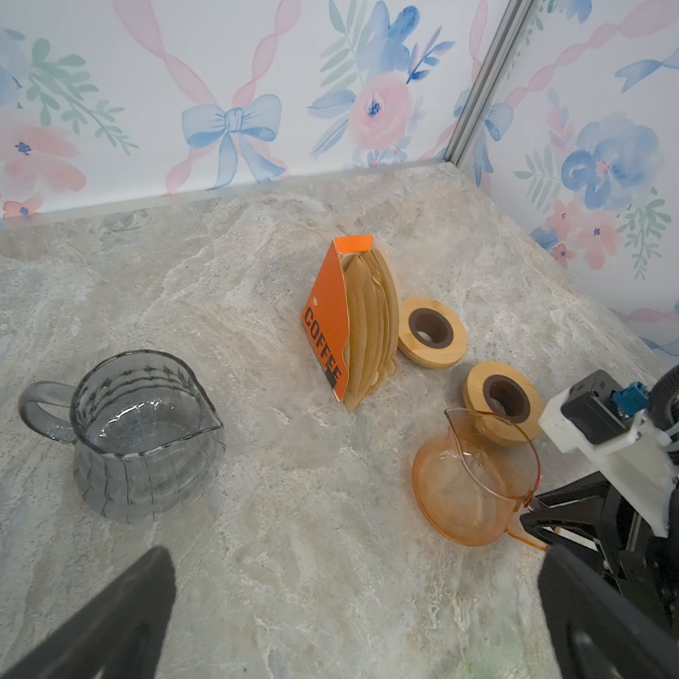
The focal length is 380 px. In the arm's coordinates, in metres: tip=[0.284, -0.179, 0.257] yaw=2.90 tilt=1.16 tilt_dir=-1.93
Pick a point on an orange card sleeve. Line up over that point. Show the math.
Orange card sleeve: at (326, 312)
Going straight down, the gripper lands at: (271, 641)
Error right in the image ≈ 0.017 m
Error up in the image ≈ 0.260 m
Image right, in the arm's axes = (cos(yaw), sin(yaw)) = (cos(2.90), sin(2.90)) = (-0.971, 0.239)
Image up, in the arm's axes = (-sin(yaw), cos(yaw)) = (-0.239, -0.971)
Move = error right × image right + error up × image up = 0.017 × (-0.971, 0.239) + 0.260 × (-0.239, -0.971) = (-0.079, -0.248) m
Goal = tip + move = (0.284, -0.179) + (-0.079, -0.248) = (0.205, -0.427) m
Length of the move = √((-0.079)² + (-0.248)²) = 0.260 m
Lined up before moving (within 0.02 m)? 0.260 ≥ 0.02, so no
